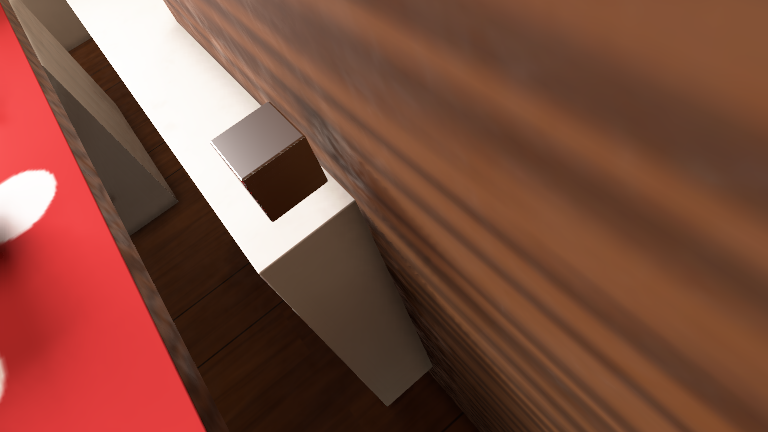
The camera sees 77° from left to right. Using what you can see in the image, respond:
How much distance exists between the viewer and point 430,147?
0.771 feet

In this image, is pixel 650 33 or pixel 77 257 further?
pixel 77 257

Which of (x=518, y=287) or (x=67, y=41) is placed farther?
(x=67, y=41)

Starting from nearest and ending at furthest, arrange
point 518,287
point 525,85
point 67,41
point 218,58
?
point 525,85 → point 518,287 → point 218,58 → point 67,41

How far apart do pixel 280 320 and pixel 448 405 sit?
0.502 meters

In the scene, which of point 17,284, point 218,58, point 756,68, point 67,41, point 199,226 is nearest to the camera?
point 756,68

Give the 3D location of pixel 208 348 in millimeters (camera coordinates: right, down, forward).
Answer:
(-480, 362, 1317)

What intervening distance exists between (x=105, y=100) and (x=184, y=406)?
1.745 m

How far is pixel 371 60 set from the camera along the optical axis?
0.226m

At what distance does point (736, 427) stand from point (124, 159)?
5.153ft

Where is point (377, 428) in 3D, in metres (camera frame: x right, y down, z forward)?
(-0.015, 0.490, 1.110)

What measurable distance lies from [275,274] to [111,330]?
16.6 centimetres

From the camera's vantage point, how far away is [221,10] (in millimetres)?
430

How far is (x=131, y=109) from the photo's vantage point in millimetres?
1995

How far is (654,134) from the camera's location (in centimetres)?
11.5

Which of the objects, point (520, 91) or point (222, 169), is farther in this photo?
point (222, 169)

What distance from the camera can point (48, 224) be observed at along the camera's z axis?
570mm

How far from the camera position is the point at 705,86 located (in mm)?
96

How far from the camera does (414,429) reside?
1092 millimetres

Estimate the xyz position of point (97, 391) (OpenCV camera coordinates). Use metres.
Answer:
(-0.259, 0.159, 0.436)

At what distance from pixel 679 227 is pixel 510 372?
12.47 inches

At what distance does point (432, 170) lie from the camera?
253mm

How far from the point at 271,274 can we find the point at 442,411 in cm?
77.2
